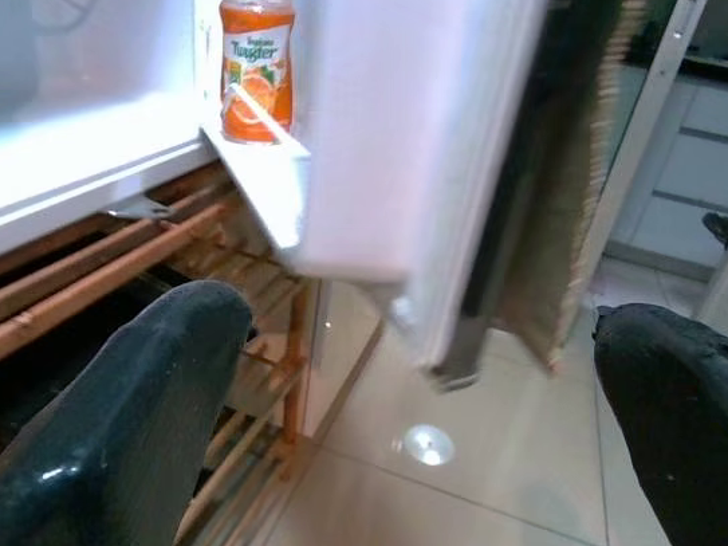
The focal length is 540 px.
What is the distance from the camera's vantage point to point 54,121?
0.476m

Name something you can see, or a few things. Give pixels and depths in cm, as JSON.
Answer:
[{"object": "bottle", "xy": [256, 61], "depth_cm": 39.3}]

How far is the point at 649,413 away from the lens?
84 millimetres

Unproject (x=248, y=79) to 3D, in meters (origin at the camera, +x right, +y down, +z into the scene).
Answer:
(-0.086, -0.143, 0.401)

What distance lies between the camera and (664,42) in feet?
3.422

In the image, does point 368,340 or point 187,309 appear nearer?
point 187,309

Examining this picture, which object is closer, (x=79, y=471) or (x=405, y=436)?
(x=79, y=471)

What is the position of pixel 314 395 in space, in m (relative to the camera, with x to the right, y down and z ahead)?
(-0.082, 0.202, 0.901)

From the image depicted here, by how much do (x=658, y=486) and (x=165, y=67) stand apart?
1.931 ft

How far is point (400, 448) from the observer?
1035 millimetres

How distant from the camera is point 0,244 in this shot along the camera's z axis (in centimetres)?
32.1

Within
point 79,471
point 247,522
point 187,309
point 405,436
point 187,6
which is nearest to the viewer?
point 79,471

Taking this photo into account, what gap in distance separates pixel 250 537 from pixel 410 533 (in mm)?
261

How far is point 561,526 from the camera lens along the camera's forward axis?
0.937 meters

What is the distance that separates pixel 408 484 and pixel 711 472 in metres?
0.969

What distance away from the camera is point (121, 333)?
7.5cm

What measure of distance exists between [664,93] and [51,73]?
1.078 meters

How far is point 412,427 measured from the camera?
3.560 feet
